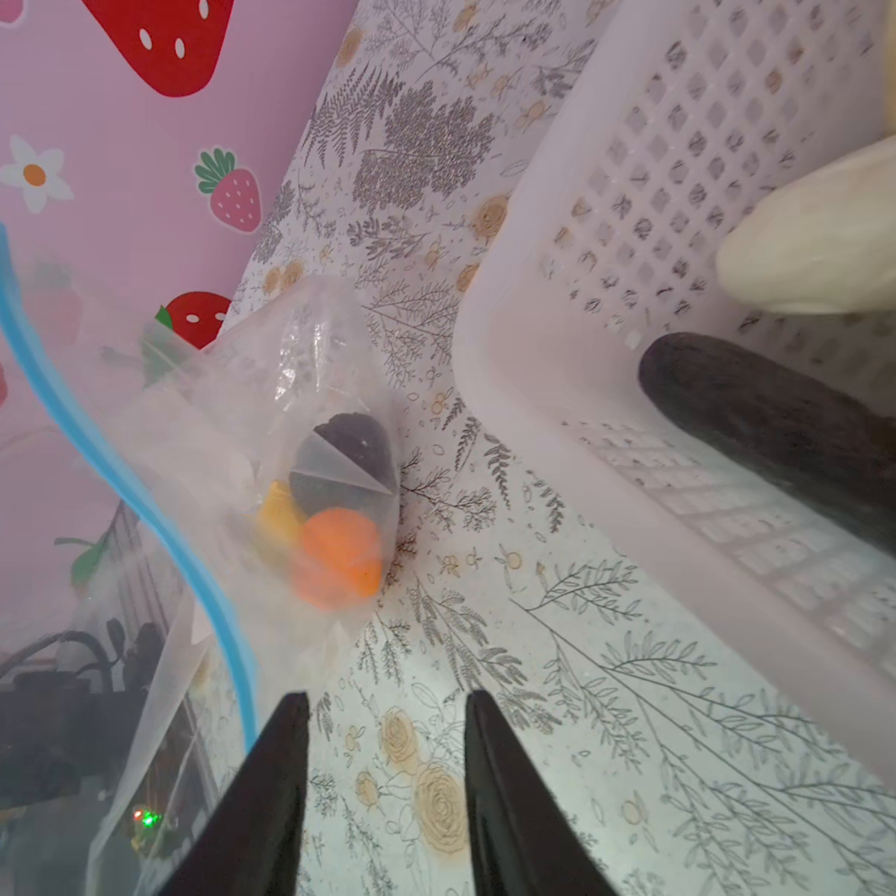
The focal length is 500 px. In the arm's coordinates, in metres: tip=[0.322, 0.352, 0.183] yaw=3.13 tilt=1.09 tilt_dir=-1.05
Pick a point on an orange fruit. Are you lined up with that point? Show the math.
Orange fruit: pixel (346, 561)
Spot straight below the gripper: (662, 687)
Error right in the picture ≈ -0.148 m
Error up in the picture ≈ 0.060 m
Picture right, in the arm's axes = (cos(yaw), sin(yaw)) = (cos(3.13), sin(3.13)) = (-1.000, 0.012)
Picture up, in the arm's axes = (-sin(yaw), cos(yaw)) = (-0.012, -1.000)
Move = error right × picture right + error up × picture up = -0.148 × (-1.000, 0.012) + 0.060 × (-0.012, -1.000) = (0.147, -0.062) m
New position = tip + move = (0.322, 0.352) + (0.147, -0.062) = (0.469, 0.290) m
Length of the move = √(0.147² + (-0.062)²) = 0.160 m
Lined up (within 0.02 m)? 0.160 ≥ 0.02, so no
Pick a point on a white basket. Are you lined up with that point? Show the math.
White basket: pixel (724, 95)
Spot straight below the gripper: (662, 687)
Error right in the picture ≈ 0.080 m
Error up in the picture ≈ 0.182 m
Picture right, in the arm's axes = (cos(yaw), sin(yaw)) = (cos(3.13), sin(3.13)) = (-1.000, 0.012)
Picture up, in the arm's axes = (-sin(yaw), cos(yaw)) = (-0.012, -1.000)
Move = error right × picture right + error up × picture up = 0.080 × (-1.000, 0.012) + 0.182 × (-0.012, -1.000) = (-0.082, -0.181) m
New position = tip + move = (0.322, 0.352) + (-0.082, -0.181) = (0.240, 0.171) m
Length of the move = √((-0.082)² + (-0.181)²) = 0.199 m
Lined up (within 0.02 m)? 0.199 ≥ 0.02, so no
